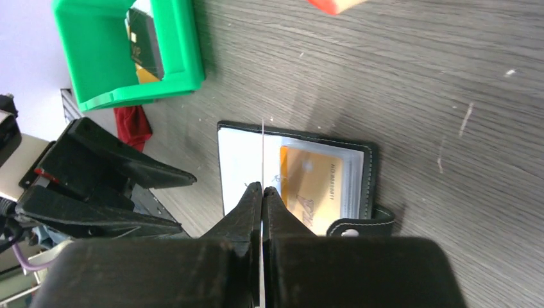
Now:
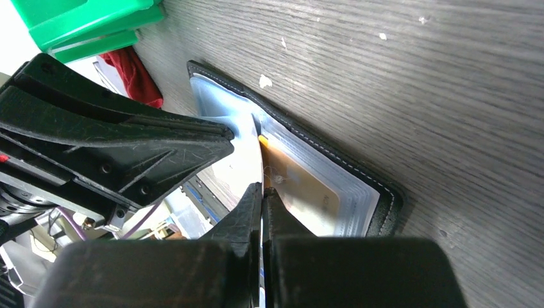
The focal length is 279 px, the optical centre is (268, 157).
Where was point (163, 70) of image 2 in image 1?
[165, 115]
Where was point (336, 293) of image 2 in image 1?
on the gripper
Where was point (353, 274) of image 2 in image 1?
on the gripper
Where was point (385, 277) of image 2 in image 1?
on the gripper
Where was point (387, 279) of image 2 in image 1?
on the gripper
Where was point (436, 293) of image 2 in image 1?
on the gripper
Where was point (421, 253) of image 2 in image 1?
on the gripper
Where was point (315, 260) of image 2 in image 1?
on the gripper
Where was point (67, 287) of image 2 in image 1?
on the gripper
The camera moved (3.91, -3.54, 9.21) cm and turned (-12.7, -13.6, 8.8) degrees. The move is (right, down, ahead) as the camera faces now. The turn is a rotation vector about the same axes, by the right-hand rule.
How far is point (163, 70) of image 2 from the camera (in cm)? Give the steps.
In image 1: (165, 115)
Lens distortion: small
Corrected for the turn = (165, 115) rotated by (12.7, 13.6, -8.8) degrees = (222, 65)
Shift in x = 222 - 163 = 59 px
Pixels from centre = 222 - 268 = -46 px
Depth = (focal length × move right - pixels from centre × move ahead) / shift = (279 × 3.91 - (-46) × 9.21) / 59 = (1090.89 - (-423.66)) / 59 = 1514.55 / 59 = 25.7 cm
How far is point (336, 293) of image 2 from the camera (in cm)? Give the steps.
In image 1: it moves with the camera, so can't triangulate
Depth ≈ 3.0 cm
